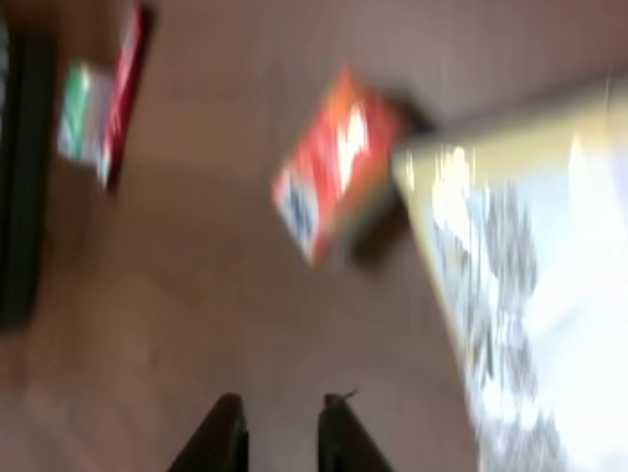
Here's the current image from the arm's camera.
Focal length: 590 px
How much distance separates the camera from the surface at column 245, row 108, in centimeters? Depth: 35.3 centimeters.
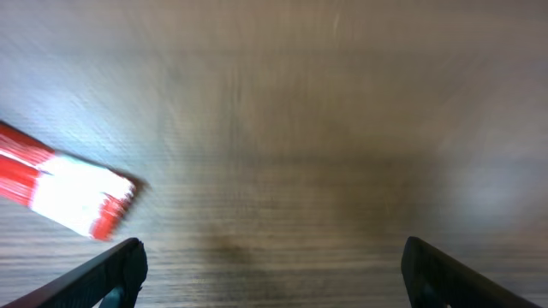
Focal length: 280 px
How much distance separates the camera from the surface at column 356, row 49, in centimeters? Depth: 15.3 centimeters.
